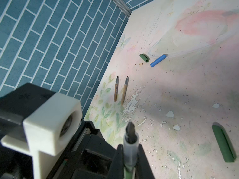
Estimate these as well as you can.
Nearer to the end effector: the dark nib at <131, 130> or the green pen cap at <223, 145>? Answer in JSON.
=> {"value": "dark nib"}
